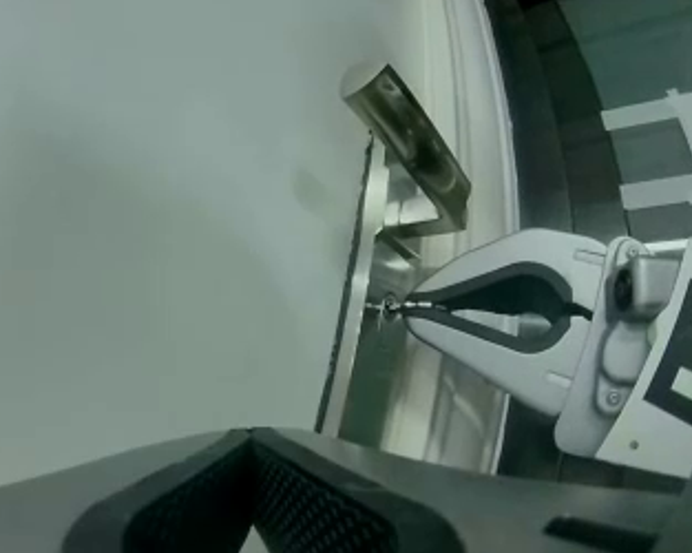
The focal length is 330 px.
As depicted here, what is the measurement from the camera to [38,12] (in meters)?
0.07

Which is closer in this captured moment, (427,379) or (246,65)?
(246,65)

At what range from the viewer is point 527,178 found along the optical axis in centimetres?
56.8

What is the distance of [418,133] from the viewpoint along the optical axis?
0.16 metres

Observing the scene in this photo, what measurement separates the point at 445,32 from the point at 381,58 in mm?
171

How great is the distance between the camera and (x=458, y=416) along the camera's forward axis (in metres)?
0.27

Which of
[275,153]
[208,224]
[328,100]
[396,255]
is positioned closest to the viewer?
[208,224]

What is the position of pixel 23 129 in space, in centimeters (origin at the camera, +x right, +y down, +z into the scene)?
(-11.1, -5.4, 7.6)

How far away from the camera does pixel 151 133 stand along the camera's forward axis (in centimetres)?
11.8

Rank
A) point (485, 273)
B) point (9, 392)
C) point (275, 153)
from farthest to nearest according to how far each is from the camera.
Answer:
point (485, 273)
point (275, 153)
point (9, 392)

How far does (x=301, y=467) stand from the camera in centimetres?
8.3

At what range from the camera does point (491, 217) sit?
337mm

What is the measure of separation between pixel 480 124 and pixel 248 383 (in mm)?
363

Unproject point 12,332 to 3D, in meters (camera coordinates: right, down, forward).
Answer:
(-0.109, 0.021, 0.075)

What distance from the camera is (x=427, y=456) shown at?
0.811ft

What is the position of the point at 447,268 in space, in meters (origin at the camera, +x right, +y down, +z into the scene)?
(0.062, -0.005, 0.208)

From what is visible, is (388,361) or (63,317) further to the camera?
(388,361)

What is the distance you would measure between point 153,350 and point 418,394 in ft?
0.66

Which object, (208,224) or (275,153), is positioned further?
(275,153)

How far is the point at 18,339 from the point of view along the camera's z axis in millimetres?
76

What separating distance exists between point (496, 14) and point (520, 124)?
0.38 metres

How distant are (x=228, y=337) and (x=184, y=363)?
2.5 cm

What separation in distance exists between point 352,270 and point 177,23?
0.577 ft
